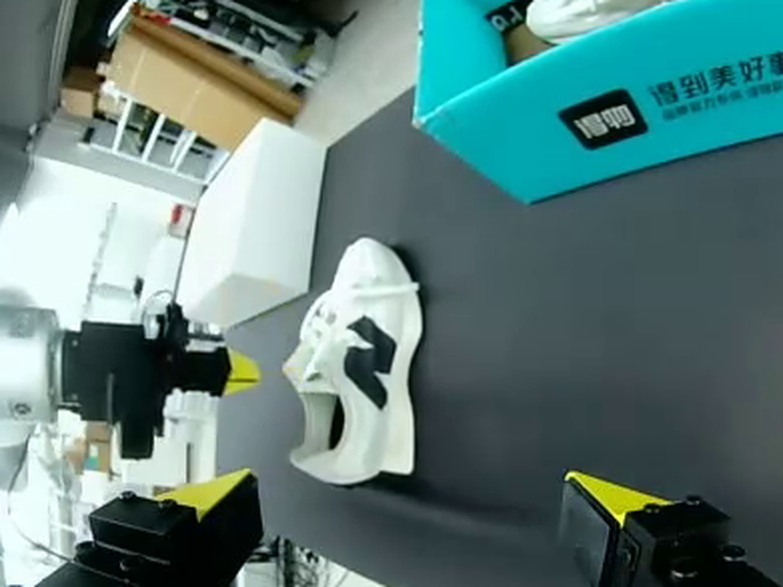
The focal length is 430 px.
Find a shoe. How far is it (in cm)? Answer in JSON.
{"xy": [359, 333], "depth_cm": 44.8}
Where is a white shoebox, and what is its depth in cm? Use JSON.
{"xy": [247, 263], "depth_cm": 60.6}
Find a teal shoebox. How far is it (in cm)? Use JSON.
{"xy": [631, 99], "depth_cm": 23.6}
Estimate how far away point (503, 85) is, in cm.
24.6
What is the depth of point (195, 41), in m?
2.426
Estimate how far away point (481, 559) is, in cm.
35.6
